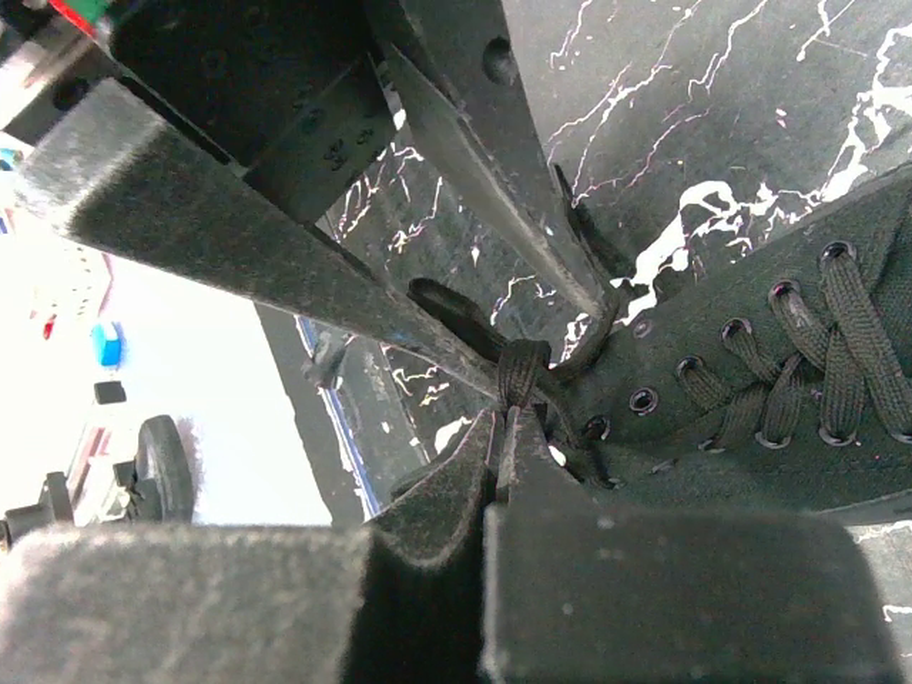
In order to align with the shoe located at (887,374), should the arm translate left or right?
right
